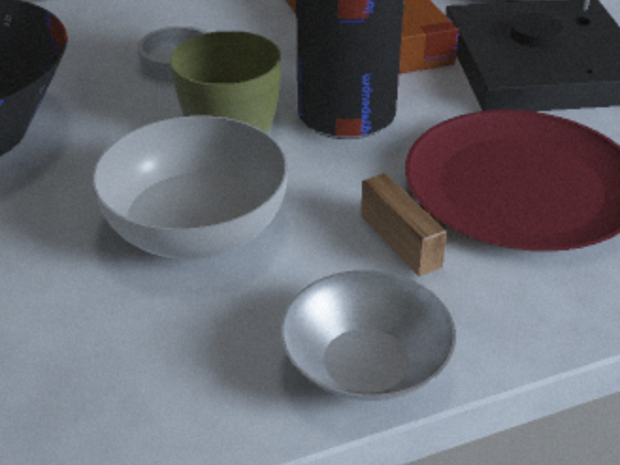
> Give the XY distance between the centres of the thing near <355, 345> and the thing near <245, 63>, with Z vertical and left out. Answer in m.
0.227
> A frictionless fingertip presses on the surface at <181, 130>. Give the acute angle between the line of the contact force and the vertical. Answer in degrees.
83
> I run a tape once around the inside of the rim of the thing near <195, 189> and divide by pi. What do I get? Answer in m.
0.104
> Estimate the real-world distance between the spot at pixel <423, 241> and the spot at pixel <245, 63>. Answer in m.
0.209
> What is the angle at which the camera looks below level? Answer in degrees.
40
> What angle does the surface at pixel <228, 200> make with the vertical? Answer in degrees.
90
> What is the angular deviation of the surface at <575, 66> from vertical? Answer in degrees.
90
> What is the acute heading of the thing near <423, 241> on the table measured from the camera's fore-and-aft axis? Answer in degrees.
29
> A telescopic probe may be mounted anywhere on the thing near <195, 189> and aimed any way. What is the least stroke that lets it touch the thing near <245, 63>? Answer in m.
0.016
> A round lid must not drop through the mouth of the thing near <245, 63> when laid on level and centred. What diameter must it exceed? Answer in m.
0.067
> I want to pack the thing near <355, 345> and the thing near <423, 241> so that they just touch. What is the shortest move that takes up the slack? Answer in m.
0.027
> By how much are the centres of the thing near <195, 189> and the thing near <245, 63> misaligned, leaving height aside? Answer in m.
0.104
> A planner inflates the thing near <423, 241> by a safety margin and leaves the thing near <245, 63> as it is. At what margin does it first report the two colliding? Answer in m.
0.095
